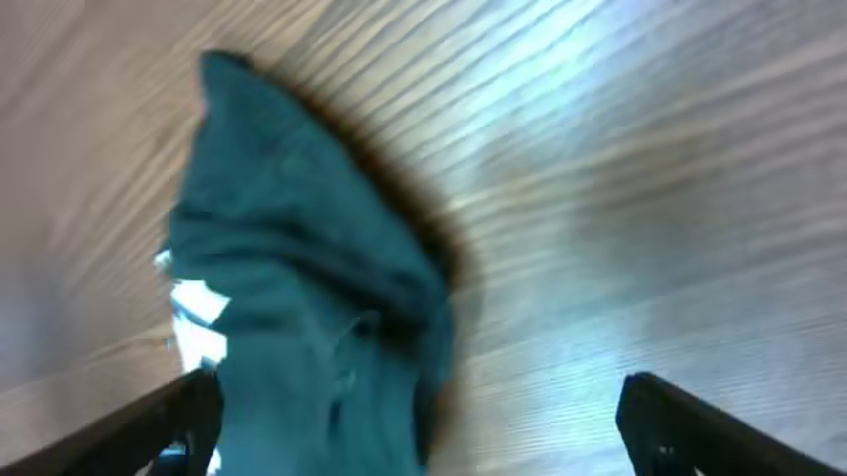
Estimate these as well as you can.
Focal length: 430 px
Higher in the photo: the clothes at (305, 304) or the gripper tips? the clothes at (305, 304)
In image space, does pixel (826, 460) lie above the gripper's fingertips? no
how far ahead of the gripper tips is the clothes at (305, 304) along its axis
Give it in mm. 118 mm
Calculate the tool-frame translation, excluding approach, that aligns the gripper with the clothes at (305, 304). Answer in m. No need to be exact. 0.06 m left / 0.06 m down
